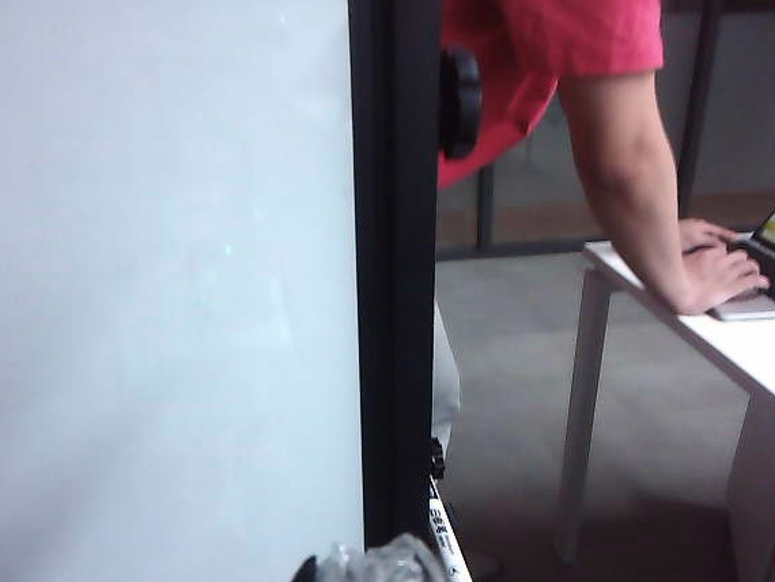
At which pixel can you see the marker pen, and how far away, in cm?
(x=448, y=548), 35.8 centimeters

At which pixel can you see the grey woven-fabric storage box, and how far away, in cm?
I can't spot any grey woven-fabric storage box.

